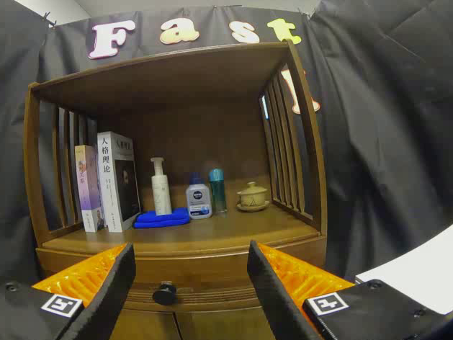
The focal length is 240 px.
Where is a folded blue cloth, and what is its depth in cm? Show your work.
Pixel: (160, 219)
Endpoints: (134, 221), (189, 216)
Size in the image = √((189 − 134)² + (221 − 216)²) = 55 px
Actual size ≈ 13.6 cm
Depth = focal length × actual size / size in the image = 240 × 13.6 / 55 = 59.3 cm
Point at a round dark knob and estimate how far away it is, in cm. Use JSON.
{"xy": [164, 294], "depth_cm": 31.6}
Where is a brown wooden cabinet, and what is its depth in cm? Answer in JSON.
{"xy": [189, 316], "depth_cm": 33.6}
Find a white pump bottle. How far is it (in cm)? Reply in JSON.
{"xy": [160, 187], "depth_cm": 62.8}
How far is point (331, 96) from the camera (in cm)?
117.0
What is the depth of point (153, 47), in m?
1.340
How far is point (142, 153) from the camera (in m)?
0.747
